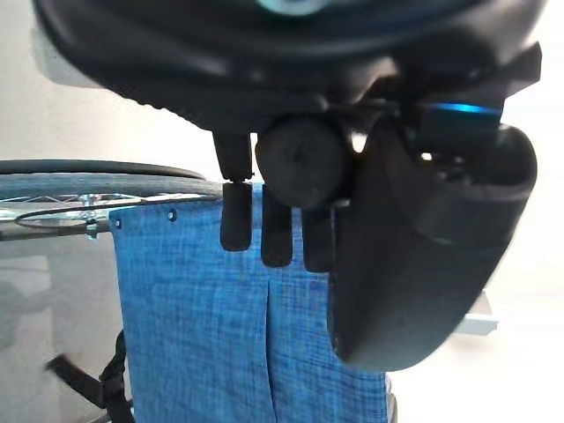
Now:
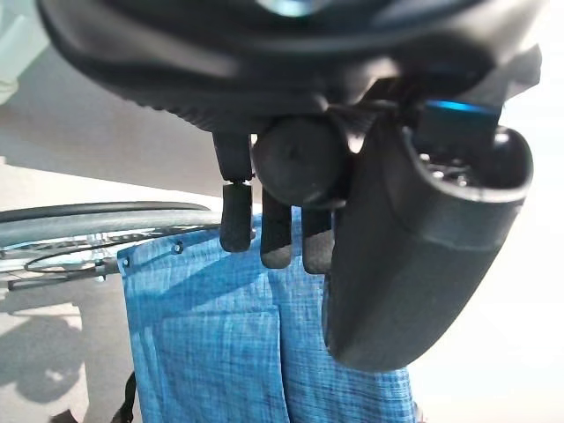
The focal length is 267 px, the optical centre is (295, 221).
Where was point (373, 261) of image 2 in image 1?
on the gripper
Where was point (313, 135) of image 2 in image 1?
on the gripper
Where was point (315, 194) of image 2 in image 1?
on the gripper
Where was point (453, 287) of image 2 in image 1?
on the gripper
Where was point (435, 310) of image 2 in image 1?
on the gripper
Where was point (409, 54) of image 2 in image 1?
on the gripper
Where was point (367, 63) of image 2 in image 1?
on the gripper
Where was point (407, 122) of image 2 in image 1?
on the gripper
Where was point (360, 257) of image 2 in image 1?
on the gripper
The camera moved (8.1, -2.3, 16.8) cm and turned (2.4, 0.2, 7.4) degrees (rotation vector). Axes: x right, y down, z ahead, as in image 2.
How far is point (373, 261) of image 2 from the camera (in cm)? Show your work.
Match in image 1: it moves with the camera, so can't triangulate
Depth by eye ≈ 5.7 cm
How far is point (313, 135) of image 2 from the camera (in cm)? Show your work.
Match in image 1: it moves with the camera, so can't triangulate
Depth by eye ≈ 6.4 cm
